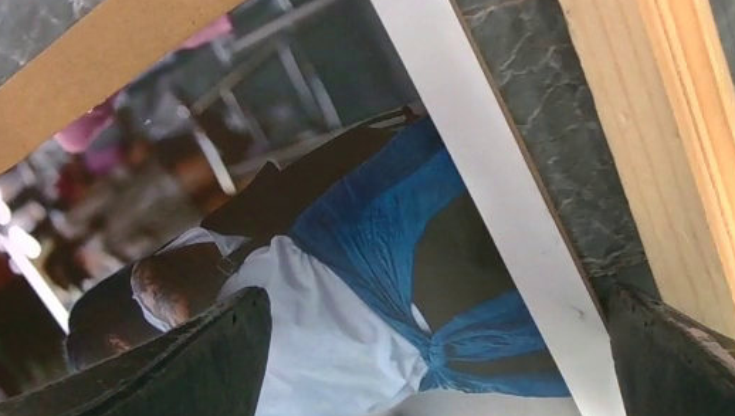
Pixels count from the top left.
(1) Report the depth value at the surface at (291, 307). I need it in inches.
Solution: It's 7.2 in away.
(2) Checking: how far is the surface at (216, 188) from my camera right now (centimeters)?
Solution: I'd say 18.0 cm.
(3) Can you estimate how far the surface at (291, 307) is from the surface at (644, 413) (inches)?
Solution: ~4.0 in
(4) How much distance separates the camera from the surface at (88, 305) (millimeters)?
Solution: The depth is 221 mm.
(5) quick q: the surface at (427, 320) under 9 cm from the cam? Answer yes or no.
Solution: No.
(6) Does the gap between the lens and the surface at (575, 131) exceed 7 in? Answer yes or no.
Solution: No.
